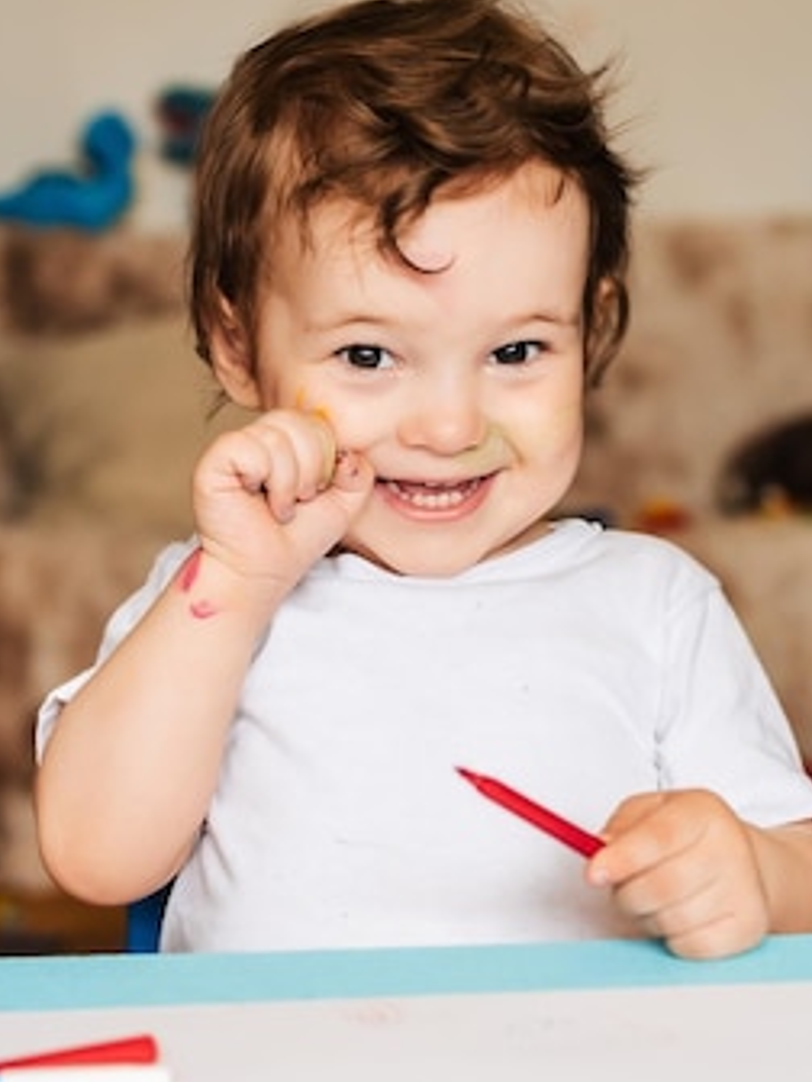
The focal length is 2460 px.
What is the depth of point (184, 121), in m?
3.549
